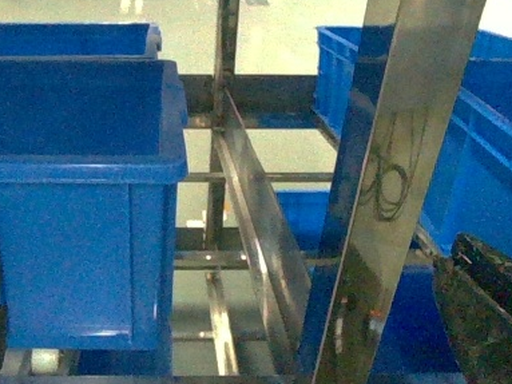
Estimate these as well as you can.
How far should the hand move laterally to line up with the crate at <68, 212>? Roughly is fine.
Just about 0.08 m to the left.
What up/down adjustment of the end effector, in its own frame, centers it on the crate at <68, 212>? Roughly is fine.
Move the gripper 0.18 m down.
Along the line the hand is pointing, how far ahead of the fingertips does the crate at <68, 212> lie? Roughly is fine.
The crate at <68, 212> is 0.23 m ahead.
